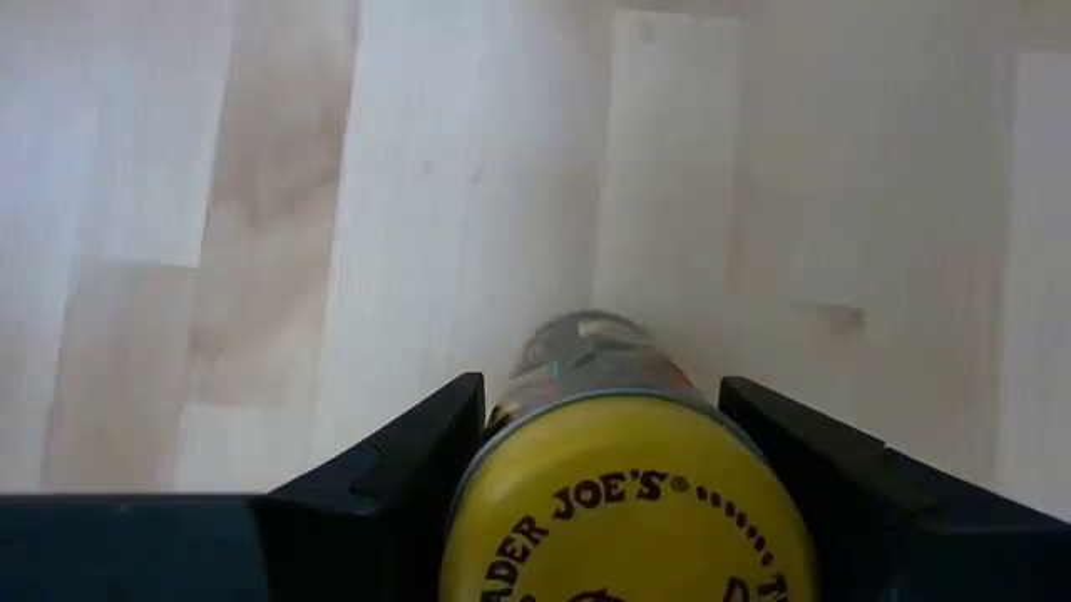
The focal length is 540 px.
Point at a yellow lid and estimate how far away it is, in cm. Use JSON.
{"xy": [623, 507], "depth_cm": 6.5}
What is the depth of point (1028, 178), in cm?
18.4
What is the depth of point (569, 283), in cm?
18.6
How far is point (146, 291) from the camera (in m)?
0.190
